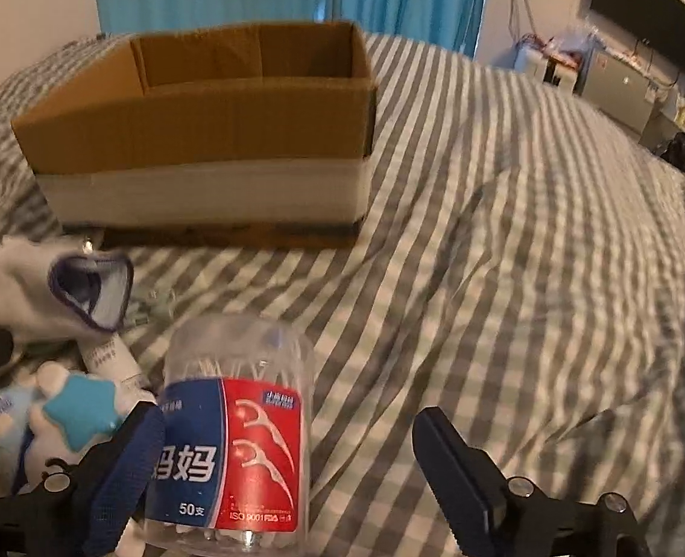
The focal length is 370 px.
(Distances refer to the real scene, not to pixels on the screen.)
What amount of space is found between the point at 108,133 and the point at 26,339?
4.51 inches

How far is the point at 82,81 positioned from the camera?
8.15 inches

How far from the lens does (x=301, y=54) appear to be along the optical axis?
0.964 feet

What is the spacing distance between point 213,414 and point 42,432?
0.211ft

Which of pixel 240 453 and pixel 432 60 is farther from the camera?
pixel 432 60

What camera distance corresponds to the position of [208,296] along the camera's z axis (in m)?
0.201

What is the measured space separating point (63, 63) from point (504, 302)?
2.656ft

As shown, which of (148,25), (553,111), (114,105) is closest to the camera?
(114,105)

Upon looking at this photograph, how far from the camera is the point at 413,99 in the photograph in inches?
15.43

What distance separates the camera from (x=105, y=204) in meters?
0.193

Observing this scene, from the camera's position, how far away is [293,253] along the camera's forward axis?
0.239 metres

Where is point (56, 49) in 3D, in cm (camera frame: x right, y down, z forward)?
(-58.9, -52.8, 51.4)

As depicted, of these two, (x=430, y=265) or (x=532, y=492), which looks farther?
(x=430, y=265)

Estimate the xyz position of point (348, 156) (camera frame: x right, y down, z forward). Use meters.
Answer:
(0.004, -0.062, 0.184)

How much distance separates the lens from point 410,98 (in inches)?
15.42

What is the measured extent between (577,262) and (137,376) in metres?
0.285

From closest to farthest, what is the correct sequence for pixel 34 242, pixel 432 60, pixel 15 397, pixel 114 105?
pixel 15 397
pixel 114 105
pixel 34 242
pixel 432 60

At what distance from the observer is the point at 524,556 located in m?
0.047

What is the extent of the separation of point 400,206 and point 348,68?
0.471 ft

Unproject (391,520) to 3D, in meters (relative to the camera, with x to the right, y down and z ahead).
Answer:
(0.023, 0.095, 0.126)

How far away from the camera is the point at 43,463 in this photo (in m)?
0.084

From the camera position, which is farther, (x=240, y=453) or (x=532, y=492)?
(x=240, y=453)

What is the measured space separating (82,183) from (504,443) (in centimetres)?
26.4
